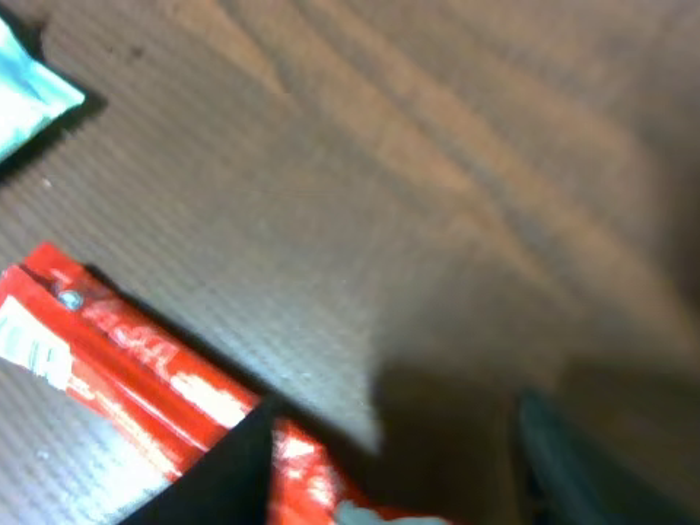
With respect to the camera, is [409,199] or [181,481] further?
[409,199]

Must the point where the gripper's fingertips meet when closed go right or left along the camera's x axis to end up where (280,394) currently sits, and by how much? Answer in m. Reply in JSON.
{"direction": "left", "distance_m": 0.026}

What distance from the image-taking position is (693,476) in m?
0.106

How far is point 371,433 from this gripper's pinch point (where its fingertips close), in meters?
0.030

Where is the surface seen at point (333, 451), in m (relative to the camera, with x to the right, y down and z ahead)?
(-0.004, 0.049, 0.124)

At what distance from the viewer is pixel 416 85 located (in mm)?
142

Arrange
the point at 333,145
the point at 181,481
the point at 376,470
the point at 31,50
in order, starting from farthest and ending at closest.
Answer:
1. the point at 31,50
2. the point at 333,145
3. the point at 376,470
4. the point at 181,481

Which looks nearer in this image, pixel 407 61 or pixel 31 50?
pixel 407 61

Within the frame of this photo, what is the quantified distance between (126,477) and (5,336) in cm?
5.5

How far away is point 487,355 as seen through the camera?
122mm

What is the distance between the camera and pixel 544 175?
128 mm

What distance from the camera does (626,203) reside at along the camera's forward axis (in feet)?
0.402

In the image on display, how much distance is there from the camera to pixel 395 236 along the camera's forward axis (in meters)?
0.133

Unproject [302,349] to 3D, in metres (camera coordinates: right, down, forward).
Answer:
(-0.013, 0.024, 0.132)

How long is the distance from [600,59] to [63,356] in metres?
0.174

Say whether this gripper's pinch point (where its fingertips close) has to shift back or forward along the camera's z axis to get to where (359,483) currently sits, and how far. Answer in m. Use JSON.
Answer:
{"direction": "forward", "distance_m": 0.027}

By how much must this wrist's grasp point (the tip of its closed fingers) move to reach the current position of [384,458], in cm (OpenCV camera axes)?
(0.1, 1.6, 2.7)

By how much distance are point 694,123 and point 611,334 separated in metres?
0.065

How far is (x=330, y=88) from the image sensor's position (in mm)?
147

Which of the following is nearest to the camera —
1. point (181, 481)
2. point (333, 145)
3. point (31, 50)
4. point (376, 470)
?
point (181, 481)

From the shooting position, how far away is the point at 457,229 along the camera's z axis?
0.427 feet

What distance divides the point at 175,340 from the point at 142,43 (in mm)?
102

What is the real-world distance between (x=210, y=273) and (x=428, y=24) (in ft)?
0.333

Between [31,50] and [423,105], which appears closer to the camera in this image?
[423,105]

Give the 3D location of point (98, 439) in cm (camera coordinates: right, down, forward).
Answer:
(-7.0, 5.0, 13.8)

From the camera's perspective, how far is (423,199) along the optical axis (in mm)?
134

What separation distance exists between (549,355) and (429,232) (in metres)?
0.045
